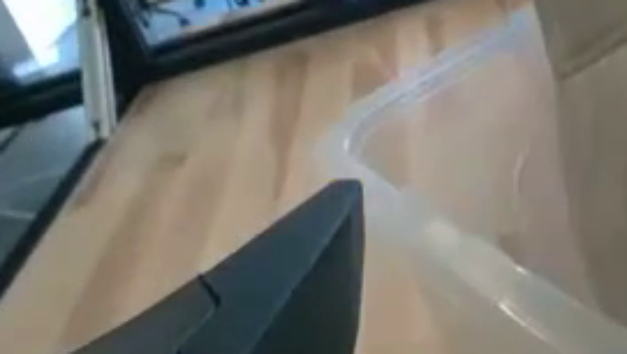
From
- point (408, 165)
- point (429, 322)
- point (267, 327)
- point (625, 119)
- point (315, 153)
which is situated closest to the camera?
point (267, 327)

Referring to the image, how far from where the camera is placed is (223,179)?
574 millimetres

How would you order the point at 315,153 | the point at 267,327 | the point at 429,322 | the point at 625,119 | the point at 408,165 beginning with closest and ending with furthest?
the point at 267,327 → the point at 625,119 → the point at 408,165 → the point at 429,322 → the point at 315,153

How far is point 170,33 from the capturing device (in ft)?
2.844

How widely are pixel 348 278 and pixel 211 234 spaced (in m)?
0.423

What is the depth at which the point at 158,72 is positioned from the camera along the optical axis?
827mm

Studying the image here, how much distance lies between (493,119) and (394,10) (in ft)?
1.838

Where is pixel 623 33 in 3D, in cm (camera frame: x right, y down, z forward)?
(7.0, -3.2, 15.8)

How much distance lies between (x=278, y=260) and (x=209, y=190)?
488 mm

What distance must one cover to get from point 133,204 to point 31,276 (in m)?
0.081

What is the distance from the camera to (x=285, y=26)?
30.99 inches

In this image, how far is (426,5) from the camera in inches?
29.09

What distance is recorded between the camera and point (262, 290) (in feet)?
0.249

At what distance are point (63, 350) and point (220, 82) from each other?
350mm

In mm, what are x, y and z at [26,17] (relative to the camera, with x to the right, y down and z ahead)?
(-1189, -684, 3384)

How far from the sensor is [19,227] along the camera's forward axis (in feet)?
2.043

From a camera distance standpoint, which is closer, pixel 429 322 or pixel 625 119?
pixel 625 119

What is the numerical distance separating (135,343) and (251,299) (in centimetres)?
1.1

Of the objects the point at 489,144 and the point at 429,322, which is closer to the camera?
the point at 489,144

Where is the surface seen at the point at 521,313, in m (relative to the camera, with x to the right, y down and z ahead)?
(0.041, 0.027, 0.147)

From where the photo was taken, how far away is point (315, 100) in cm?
63.4

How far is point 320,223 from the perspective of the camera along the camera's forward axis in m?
0.091

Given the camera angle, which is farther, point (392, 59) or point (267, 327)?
point (392, 59)
